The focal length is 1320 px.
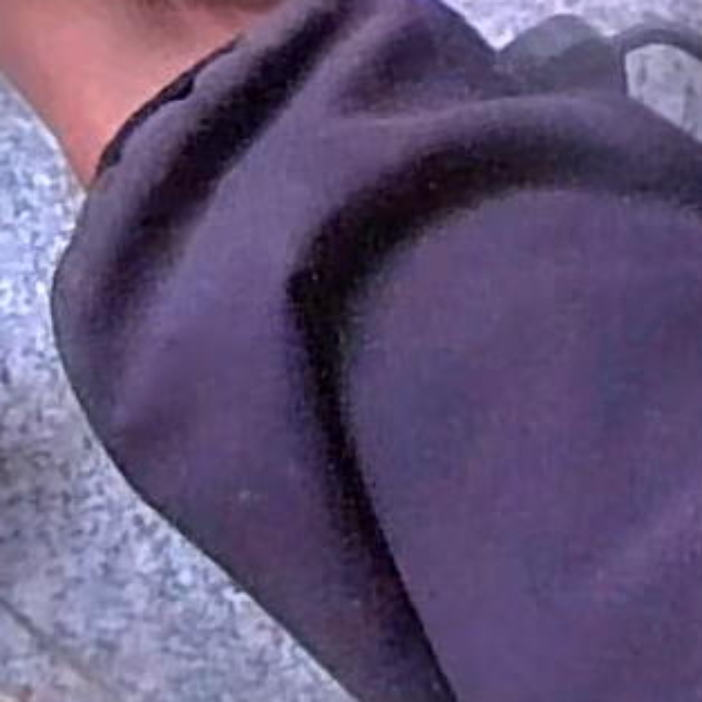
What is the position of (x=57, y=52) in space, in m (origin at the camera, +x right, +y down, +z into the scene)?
(-0.054, -0.055, 0.246)

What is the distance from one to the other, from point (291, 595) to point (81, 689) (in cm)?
31.0

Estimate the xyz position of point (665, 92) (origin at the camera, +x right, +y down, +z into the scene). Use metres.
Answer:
(0.128, -0.106, 0.528)

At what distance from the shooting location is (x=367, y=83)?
218 millimetres

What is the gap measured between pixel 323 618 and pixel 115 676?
12.13 inches

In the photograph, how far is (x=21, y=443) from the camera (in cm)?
51.2

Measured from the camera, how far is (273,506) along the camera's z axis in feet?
0.69

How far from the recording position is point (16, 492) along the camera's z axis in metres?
0.51

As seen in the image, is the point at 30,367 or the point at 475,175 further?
the point at 30,367

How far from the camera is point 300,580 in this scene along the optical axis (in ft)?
0.69

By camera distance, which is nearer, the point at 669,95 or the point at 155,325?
the point at 155,325

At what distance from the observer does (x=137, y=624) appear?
19.66 inches

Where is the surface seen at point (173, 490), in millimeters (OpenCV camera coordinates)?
(-28, 22, 215)

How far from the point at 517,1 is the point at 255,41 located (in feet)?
1.09

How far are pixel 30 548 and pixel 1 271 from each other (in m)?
0.11

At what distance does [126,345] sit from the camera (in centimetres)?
21.3

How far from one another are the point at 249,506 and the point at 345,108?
6.6 cm

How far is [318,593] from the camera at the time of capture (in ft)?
0.69

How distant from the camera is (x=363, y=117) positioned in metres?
0.21

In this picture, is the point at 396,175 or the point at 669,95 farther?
the point at 669,95

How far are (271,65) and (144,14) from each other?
3.7 cm
